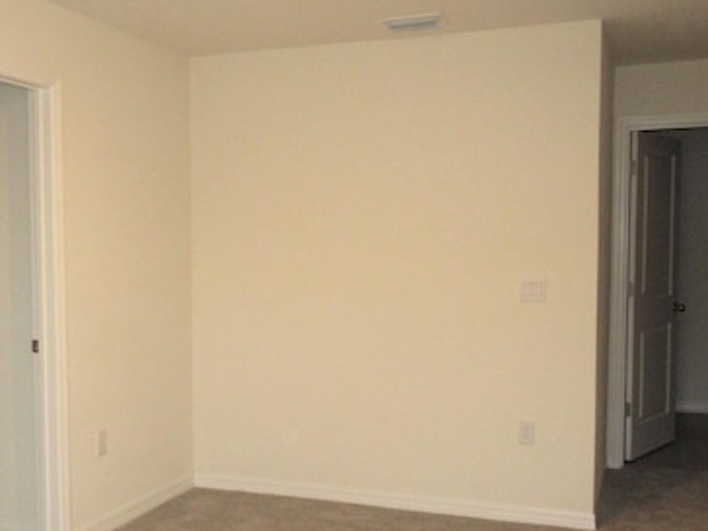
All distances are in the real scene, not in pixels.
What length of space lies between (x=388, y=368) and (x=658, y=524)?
59.8 inches

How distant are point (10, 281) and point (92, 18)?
127 centimetres

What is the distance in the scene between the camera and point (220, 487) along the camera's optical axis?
5.17 metres

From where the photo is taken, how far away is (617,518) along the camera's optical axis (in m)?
4.76

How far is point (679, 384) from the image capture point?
314 inches

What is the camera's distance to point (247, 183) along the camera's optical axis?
5107 millimetres

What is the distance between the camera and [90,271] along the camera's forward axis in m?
4.21

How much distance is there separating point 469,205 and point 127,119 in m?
1.78

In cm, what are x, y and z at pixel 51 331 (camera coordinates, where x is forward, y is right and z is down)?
(395, -134, 29)

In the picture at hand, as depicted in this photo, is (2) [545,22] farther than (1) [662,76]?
No

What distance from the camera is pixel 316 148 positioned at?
4.99m

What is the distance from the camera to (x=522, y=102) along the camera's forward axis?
468 cm

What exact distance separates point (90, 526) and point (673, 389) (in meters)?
4.34

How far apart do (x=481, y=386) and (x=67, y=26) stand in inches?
105

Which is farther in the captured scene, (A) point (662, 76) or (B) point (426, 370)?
(A) point (662, 76)

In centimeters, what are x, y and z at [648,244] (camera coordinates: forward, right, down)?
(616, 188, -13)

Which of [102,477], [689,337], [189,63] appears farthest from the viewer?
[689,337]

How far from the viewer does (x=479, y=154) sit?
476 cm

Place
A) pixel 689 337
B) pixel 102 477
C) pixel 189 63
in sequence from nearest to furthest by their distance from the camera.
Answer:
1. pixel 102 477
2. pixel 189 63
3. pixel 689 337

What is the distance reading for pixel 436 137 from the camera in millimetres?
4812

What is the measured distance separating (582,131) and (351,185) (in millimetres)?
1182

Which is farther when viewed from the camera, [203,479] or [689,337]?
[689,337]

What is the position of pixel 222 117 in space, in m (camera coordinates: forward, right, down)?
(5.13, -0.74, -0.83)
